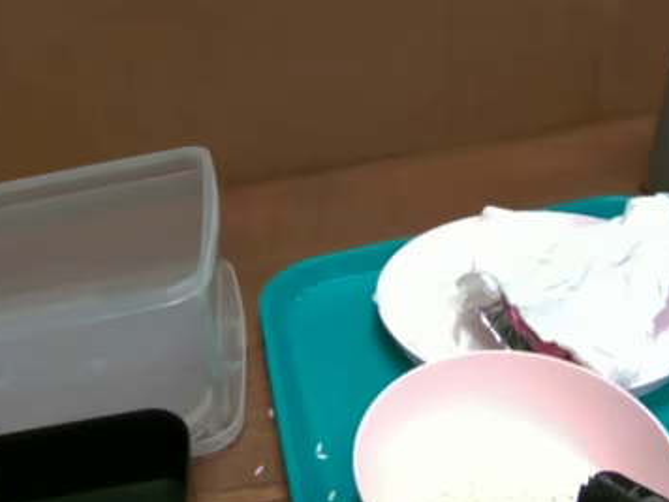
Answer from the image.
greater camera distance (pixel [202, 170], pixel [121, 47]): Pixel [121, 47]
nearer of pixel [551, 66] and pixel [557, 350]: Pixel [557, 350]
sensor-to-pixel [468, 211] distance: 19.8 inches
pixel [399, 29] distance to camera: 22.3 inches
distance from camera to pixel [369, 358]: 14.3 inches
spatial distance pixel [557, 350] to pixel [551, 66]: 15.2 inches
